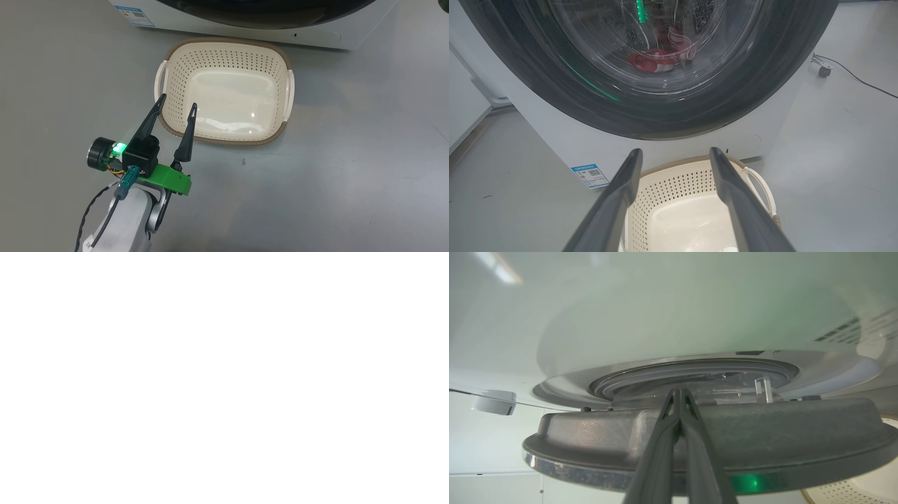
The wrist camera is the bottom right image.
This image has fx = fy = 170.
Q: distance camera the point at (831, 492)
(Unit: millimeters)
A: ~415 mm
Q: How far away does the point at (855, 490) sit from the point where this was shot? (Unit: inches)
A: ~14.8 in
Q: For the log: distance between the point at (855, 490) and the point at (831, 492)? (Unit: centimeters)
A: ~5.5 cm
